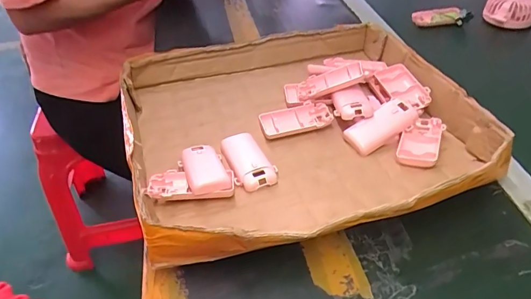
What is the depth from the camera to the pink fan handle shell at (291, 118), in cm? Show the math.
Opposite edges: (261, 129), (331, 112)
Real size parallel to the image plane: about 9.8 cm
Size in pixels = sqrt((331 - 261)^2 + (129 - 112)^2) = 72 px
Focal length: about 410 px
Depth = focal length * real size / size in pixels = 410 * 9.8 / 72 = 55.8 cm
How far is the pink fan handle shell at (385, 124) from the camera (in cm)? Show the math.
Opposite edges: (350, 145), (411, 105)
Real size parallel to the image plane: about 9.3 cm
Size in pixels = sqrt((411 - 350)^2 + (145 - 105)^2) = 73 px
Depth = focal length * real size / size in pixels = 410 * 9.3 / 73 = 52.2 cm
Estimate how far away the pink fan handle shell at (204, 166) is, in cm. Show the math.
Opposite edges: (197, 145), (212, 192)
Real size parallel to the image plane: about 5.7 cm
Size in pixels = sqrt((212 - 197)^2 + (192 - 145)^2) = 49 px
Depth = focal length * real size / size in pixels = 410 * 5.7 / 49 = 47.7 cm
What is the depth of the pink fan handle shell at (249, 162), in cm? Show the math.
Opposite edges: (235, 134), (261, 187)
Real size parallel to the image plane: about 7.1 cm
Size in pixels = sqrt((261 - 235)^2 + (187 - 134)^2) = 59 px
Depth = focal length * real size / size in pixels = 410 * 7.1 / 59 = 49.3 cm
